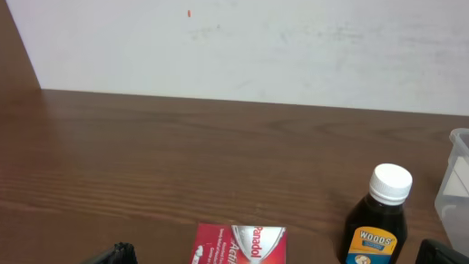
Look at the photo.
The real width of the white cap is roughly 3.0 cm.
